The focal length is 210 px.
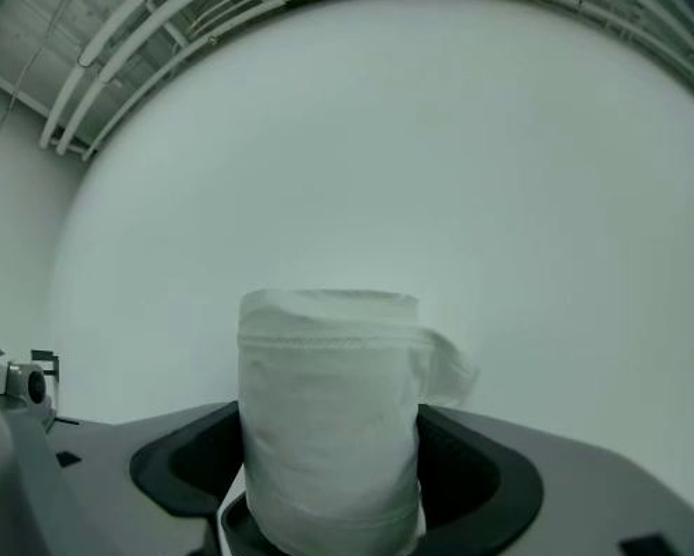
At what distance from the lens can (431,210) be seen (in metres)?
0.174

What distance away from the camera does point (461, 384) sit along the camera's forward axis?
0.393ft

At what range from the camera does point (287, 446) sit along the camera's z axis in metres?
0.057

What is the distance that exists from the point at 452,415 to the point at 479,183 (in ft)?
0.628

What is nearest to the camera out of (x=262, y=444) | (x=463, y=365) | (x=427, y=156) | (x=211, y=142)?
(x=262, y=444)

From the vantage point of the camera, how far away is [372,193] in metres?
0.191

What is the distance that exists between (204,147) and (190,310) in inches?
10.53

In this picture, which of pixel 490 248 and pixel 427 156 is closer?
pixel 490 248

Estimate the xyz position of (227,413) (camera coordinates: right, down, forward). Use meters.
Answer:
(-0.044, 0.049, 0.062)

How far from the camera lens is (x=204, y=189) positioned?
0.250 metres

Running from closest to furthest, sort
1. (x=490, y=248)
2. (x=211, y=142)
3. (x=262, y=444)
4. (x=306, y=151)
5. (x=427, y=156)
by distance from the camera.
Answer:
(x=262, y=444)
(x=490, y=248)
(x=427, y=156)
(x=306, y=151)
(x=211, y=142)

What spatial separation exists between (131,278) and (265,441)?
348mm

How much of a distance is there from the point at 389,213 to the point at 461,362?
13.0cm

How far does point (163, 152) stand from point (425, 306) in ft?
1.675

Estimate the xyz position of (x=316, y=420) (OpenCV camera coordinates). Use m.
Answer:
(-0.009, 0.046, 0.059)

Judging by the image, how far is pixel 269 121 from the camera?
270 mm

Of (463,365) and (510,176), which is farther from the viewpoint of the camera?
(510,176)

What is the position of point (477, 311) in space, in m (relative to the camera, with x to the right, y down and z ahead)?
(0.096, 0.023, 0.143)

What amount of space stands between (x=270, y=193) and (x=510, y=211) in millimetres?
233

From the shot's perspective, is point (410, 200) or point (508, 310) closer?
point (508, 310)

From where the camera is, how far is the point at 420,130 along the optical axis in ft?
0.672

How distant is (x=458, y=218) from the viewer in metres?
0.167

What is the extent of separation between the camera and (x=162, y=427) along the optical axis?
0.038 meters
